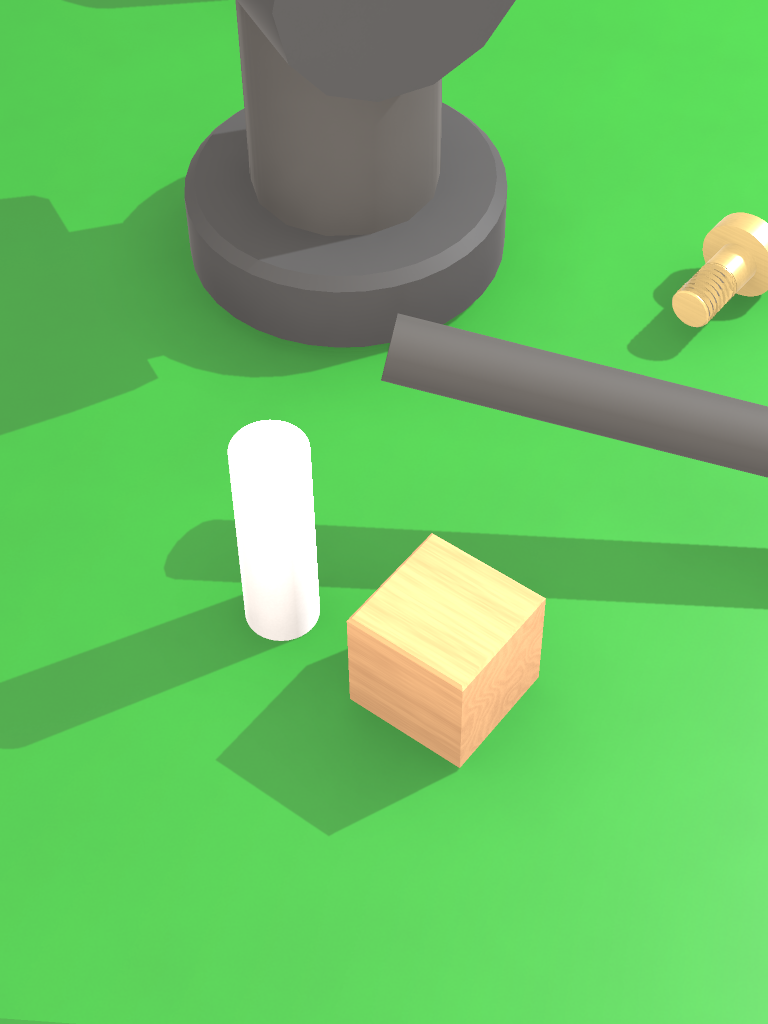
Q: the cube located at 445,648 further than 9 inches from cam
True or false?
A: True.
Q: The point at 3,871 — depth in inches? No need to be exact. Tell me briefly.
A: Looks like 21 inches.
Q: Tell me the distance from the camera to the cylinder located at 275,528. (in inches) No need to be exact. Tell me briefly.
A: Roughly 22 inches from the viewpoint.
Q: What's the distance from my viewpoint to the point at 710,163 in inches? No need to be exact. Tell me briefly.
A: Maybe 29 inches.
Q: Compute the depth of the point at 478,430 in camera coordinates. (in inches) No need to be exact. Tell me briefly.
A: 26 inches.
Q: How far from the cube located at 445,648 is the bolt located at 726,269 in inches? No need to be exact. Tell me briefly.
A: Looks like 8 inches.
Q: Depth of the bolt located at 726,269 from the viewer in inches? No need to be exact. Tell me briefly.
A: Estimated at 26 inches.
